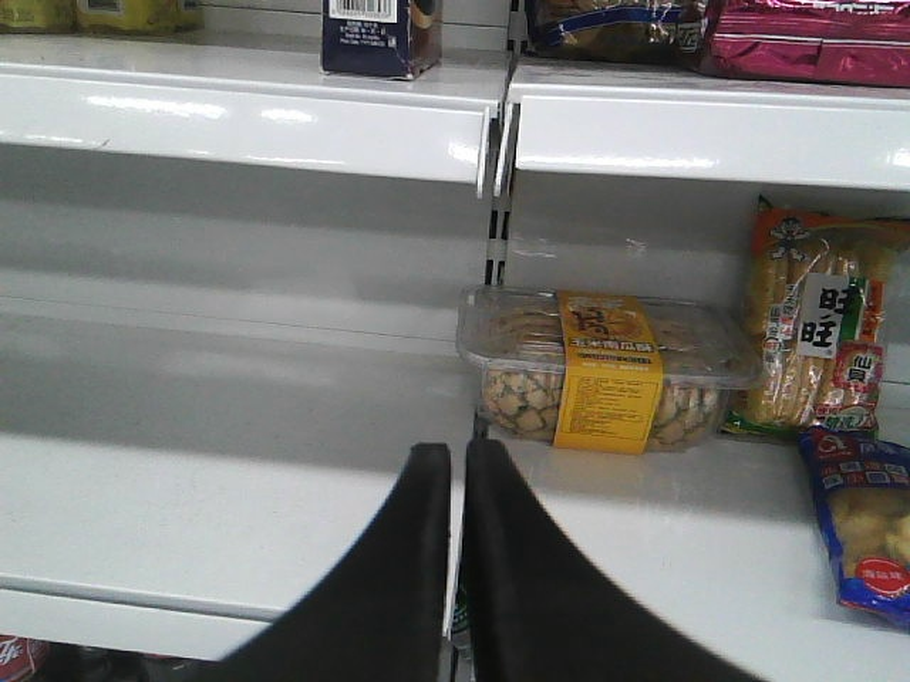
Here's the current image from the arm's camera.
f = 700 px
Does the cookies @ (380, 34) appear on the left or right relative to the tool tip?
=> The answer is left.
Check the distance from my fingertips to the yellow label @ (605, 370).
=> 42.2 cm from the fingertips.
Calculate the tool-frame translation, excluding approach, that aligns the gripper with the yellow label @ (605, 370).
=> You'd move 11.7 cm right and 15.4 cm down.
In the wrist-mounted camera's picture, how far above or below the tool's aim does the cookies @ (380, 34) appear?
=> Just 7.6 cm up.
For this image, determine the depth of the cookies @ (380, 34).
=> I'd estimate 31.8 cm.
